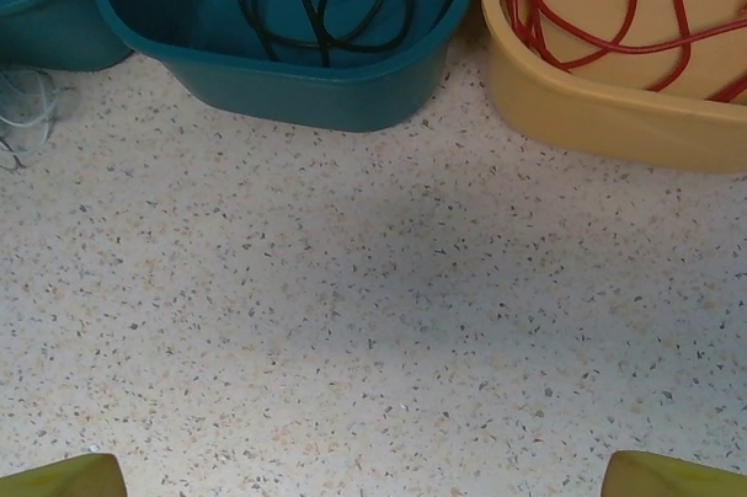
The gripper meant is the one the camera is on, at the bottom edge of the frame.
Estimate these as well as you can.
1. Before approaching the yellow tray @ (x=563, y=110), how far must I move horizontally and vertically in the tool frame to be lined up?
Right: 0.080 m and up: 0.056 m.
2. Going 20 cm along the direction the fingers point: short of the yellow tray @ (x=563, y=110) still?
No.
